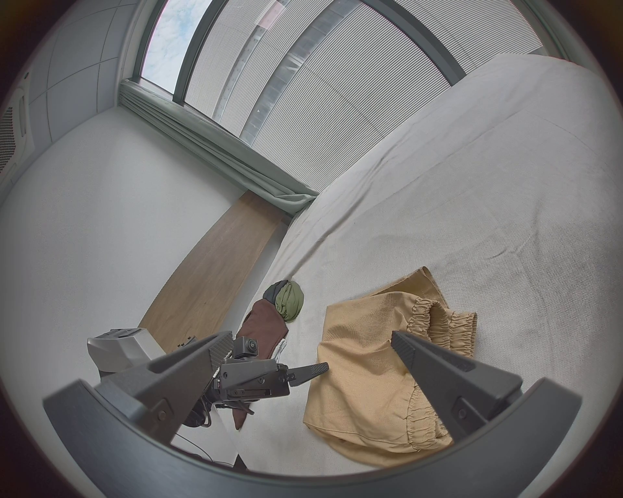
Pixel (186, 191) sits 105.2 centimeters from the camera.
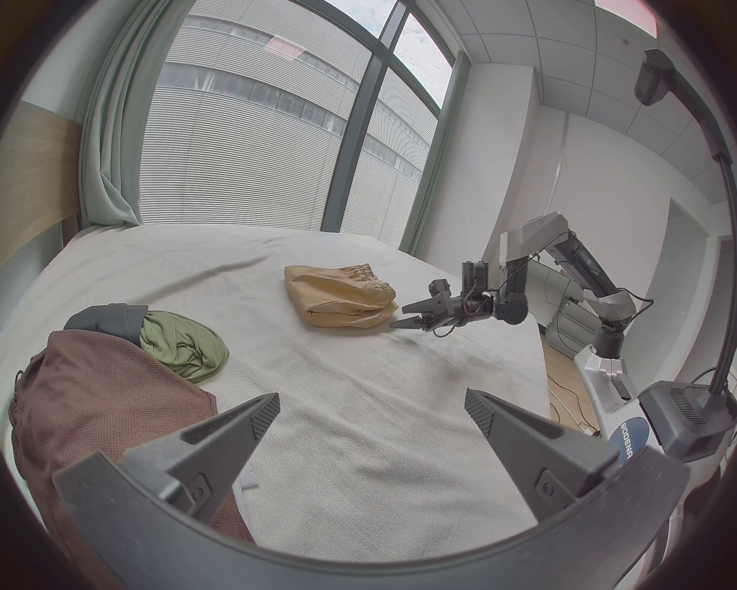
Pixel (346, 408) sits 23.9 centimeters from the camera.
